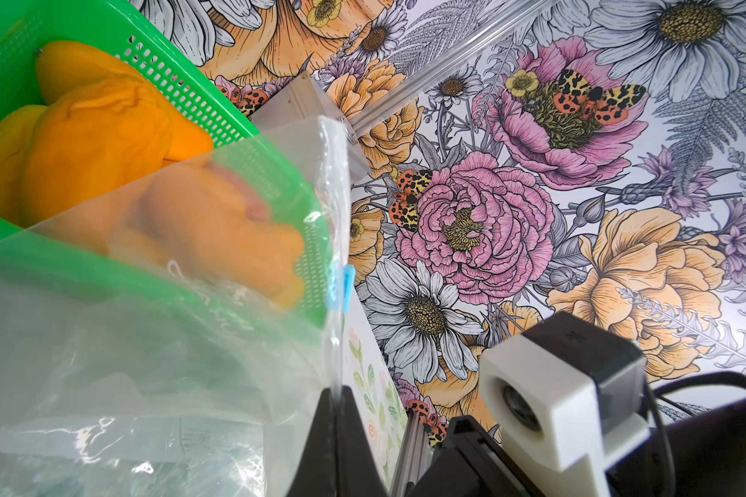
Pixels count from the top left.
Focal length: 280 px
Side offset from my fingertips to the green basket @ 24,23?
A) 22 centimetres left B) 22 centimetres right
A) 22 centimetres left
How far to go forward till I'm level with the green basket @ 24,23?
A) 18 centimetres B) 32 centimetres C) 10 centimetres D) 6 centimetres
A) 18 centimetres
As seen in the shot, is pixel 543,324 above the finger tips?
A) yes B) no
A) yes
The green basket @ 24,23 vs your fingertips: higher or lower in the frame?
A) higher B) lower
A) higher
